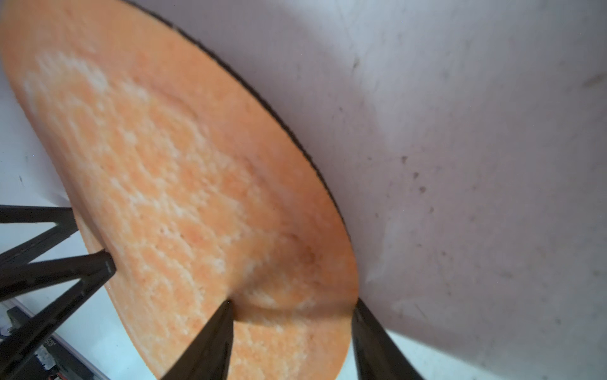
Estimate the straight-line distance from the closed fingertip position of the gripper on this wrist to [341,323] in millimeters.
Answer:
23

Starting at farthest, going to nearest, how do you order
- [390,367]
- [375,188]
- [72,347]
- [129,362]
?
1. [72,347]
2. [129,362]
3. [375,188]
4. [390,367]

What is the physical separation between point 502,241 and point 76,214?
0.233m

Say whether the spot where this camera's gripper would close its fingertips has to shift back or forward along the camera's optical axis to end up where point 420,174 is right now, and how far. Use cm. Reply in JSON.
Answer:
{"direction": "back", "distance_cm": 2.2}

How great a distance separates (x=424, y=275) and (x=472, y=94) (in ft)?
0.199

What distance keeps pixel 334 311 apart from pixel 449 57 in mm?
99

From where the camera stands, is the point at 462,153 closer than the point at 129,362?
Yes

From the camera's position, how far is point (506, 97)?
0.059 meters

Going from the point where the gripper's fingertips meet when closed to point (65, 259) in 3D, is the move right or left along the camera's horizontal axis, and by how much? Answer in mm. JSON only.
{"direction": "left", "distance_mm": 121}

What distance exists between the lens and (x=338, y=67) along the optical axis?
7.2cm

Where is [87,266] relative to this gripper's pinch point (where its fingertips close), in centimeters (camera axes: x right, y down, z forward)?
(-11.5, -1.2, 2.1)

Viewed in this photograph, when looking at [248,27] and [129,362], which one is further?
[129,362]

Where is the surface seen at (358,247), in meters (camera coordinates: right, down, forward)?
(0.027, 0.023, 0.090)

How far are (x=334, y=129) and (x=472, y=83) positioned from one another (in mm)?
41

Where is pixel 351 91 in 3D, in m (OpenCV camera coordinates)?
(0.019, -0.031, 0.073)

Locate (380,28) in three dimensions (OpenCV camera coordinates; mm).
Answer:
(26, -46, 65)

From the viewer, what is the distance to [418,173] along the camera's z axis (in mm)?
73

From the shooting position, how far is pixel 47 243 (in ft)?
0.503

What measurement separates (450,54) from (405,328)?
9.7 cm

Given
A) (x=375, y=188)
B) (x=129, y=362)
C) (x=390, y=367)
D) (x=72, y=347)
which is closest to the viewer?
(x=390, y=367)

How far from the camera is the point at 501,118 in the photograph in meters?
0.061

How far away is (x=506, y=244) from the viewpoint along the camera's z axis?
0.070 m

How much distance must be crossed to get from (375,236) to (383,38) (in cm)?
6.4

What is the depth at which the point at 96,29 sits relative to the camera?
62mm

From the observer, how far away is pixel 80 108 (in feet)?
0.267

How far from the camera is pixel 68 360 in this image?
0.288 metres
